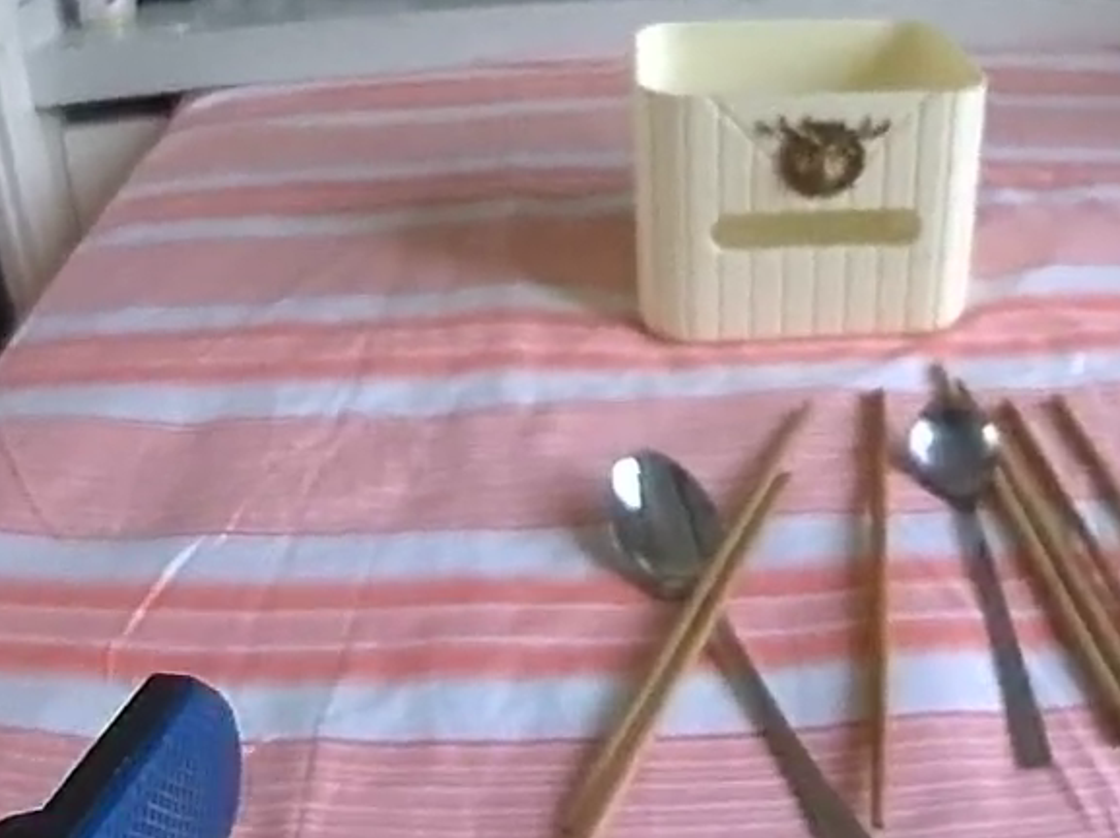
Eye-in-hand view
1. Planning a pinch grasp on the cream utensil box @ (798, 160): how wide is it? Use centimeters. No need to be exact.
It measures about 16 cm.
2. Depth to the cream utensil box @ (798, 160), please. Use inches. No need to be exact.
Maybe 21 in.
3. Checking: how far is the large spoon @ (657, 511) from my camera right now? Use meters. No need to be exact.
Its depth is about 0.44 m.
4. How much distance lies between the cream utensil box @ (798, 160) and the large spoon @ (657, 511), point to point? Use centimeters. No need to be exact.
Approximately 18 cm.
